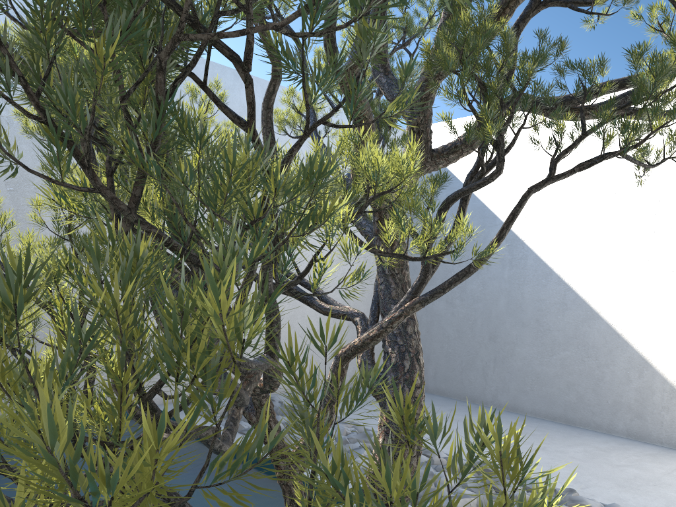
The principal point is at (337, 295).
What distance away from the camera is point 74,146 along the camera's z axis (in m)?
0.43

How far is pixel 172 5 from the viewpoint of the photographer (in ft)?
1.50

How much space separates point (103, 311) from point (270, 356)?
38.5 inches

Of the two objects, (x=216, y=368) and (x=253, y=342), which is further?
(x=253, y=342)

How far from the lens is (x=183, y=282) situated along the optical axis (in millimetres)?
267

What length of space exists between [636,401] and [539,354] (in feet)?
2.81

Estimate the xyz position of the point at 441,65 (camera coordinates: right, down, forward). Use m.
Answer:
(0.23, -0.50, 1.27)

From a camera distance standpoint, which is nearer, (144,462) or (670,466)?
(144,462)

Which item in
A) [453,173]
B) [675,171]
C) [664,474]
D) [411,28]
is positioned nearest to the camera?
[411,28]

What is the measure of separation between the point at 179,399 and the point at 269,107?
4.00 metres

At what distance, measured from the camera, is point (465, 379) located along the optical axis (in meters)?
5.60

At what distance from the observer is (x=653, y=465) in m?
3.77

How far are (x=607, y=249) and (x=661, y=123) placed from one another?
3.54 meters

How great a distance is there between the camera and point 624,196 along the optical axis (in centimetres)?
457

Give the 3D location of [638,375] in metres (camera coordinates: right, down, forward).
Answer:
(2.28, 0.61, 4.44)

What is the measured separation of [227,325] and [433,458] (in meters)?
3.41

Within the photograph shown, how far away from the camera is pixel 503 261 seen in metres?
5.34

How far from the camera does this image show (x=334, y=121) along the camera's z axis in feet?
18.3

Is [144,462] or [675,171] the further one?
[675,171]

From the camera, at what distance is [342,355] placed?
1.67 metres

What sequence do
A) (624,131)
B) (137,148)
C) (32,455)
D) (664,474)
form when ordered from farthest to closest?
(664,474) → (624,131) → (137,148) → (32,455)

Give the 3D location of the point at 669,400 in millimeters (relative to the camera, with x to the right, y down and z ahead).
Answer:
(2427, 765, 4272)

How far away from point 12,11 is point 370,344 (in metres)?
3.63
